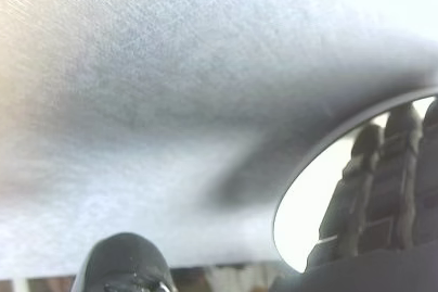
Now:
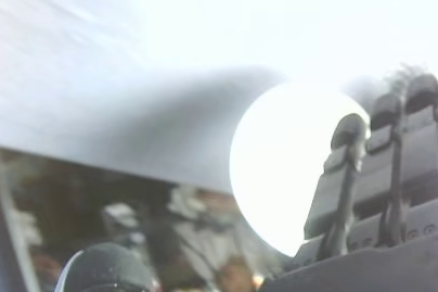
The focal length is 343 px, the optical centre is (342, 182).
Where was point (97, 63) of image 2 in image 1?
[67, 215]
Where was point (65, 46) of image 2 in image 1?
[14, 209]
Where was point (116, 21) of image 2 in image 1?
[84, 183]
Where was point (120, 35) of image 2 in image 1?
[94, 192]
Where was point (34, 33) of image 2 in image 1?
out of view
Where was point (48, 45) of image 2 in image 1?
out of view
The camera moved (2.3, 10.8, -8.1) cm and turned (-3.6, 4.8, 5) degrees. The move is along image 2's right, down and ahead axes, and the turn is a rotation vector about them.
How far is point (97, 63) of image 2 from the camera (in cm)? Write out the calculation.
In image 1: (67, 215)
Lens distortion: too large to triangulate
Depth by eye ≈ 24.2 cm
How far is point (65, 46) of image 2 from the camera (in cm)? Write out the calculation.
In image 1: (14, 209)
Lens distortion: too large to triangulate
Depth by eye ≈ 21.6 cm
